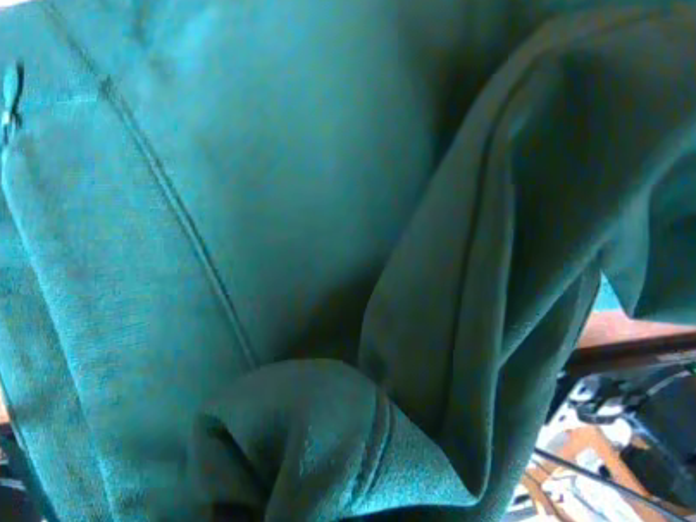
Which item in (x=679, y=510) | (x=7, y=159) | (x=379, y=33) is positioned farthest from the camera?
(x=679, y=510)

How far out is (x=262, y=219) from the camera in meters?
0.228

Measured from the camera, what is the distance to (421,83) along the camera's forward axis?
234 millimetres

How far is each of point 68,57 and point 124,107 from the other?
2.6 centimetres

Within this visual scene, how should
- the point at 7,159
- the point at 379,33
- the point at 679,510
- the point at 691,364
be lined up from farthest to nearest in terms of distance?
1. the point at 691,364
2. the point at 679,510
3. the point at 379,33
4. the point at 7,159

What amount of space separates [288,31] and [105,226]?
0.333ft

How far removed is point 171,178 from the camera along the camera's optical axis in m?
0.214

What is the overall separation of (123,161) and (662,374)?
431 millimetres

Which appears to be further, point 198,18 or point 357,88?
point 357,88

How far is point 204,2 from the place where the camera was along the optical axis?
0.198m

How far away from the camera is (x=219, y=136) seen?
0.217m

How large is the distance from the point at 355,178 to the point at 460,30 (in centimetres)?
7.2

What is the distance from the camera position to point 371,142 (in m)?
0.235

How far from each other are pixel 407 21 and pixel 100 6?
11.4cm

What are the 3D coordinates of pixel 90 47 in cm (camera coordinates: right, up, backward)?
(-9.3, 7.7, -19.4)

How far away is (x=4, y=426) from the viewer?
301mm

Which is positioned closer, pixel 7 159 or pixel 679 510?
pixel 7 159

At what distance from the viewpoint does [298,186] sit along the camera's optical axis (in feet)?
0.756

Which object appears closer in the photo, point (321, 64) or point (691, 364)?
point (321, 64)

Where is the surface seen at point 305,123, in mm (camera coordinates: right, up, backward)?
(-17, 55, -225)

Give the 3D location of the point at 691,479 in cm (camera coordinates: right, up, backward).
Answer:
(23.5, -15.1, -40.4)

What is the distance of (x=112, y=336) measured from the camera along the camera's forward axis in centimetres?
20.7
